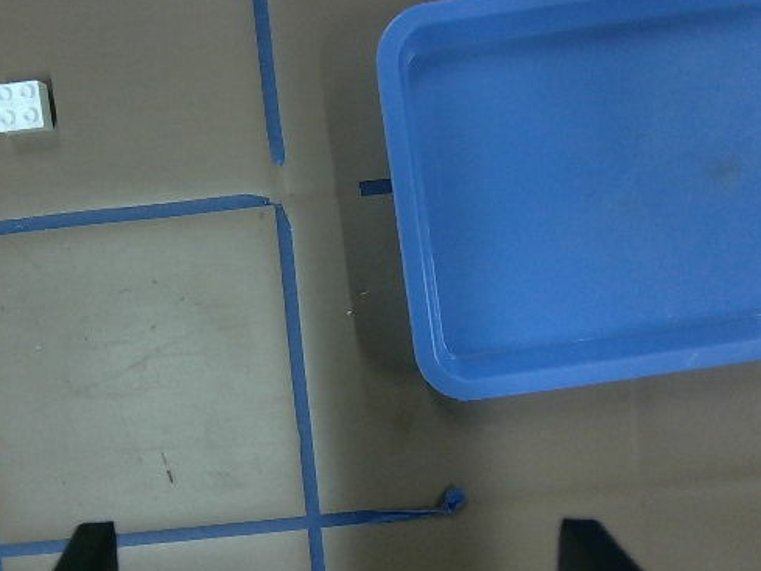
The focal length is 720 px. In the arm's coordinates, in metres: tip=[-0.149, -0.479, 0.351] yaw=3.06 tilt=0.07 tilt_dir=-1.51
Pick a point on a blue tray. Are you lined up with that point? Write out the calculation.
Blue tray: pixel (584, 126)
Where the gripper would land: (312, 324)
Error right in the picture ≈ 0.192 m
Error up in the picture ≈ 0.137 m
Picture right, in the arm's axes = (cos(yaw), sin(yaw)) = (cos(3.06), sin(3.06)) = (-0.997, 0.082)
Picture up, in the arm's axes = (-sin(yaw), cos(yaw)) = (-0.082, -0.997)
Move = error right × picture right + error up × picture up = 0.192 × (-0.997, 0.082) + 0.137 × (-0.082, -0.997) = (-0.203, -0.121) m
Target = tip + move = (-0.149, -0.479) + (-0.203, -0.121) = (-0.352, -0.600) m
Distance to move = √((-0.203)² + (-0.121)²) = 0.236 m
Lined up (within 0.02 m)? 0.236 ≥ 0.02, so no
